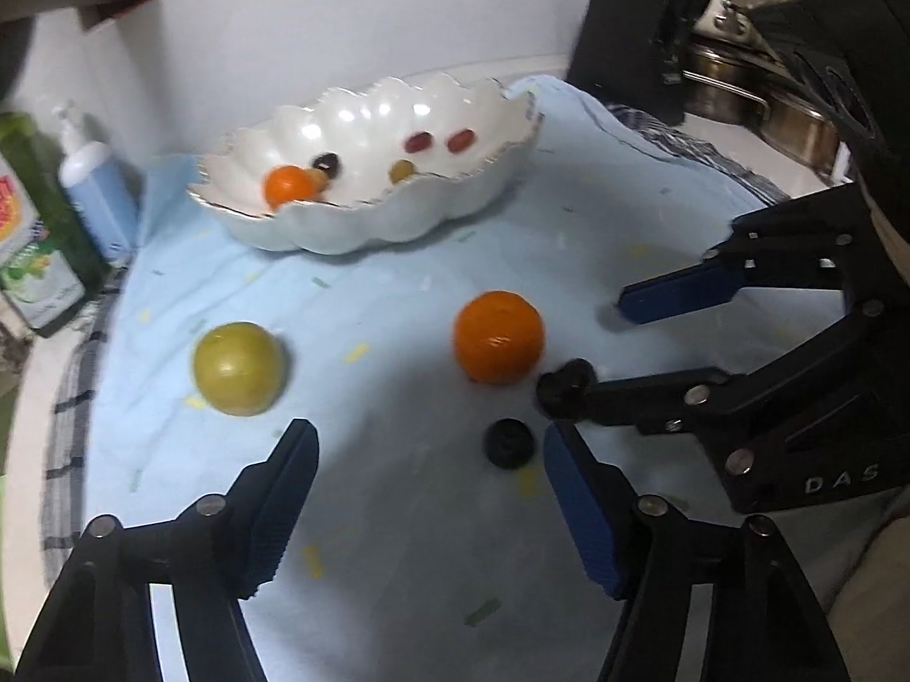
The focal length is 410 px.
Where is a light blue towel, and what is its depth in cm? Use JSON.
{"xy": [429, 594], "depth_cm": 12.9}
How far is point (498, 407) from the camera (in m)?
0.183
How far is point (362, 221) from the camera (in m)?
0.220
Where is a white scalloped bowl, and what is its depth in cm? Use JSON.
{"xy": [363, 209], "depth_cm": 20.9}
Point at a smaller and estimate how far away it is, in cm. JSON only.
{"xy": [507, 438], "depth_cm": 16.1}
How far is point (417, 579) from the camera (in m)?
0.134
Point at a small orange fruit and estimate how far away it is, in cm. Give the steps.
Location: (500, 334)
Edge pixels: (499, 291), (499, 383)
Span in pixels = 383 - 291 = 92 px
Physical span ≈ 4.3 cm
Distance from the camera = focal length × physical span / span in pixels = 410 × 4.3 / 92 = 19.2 cm
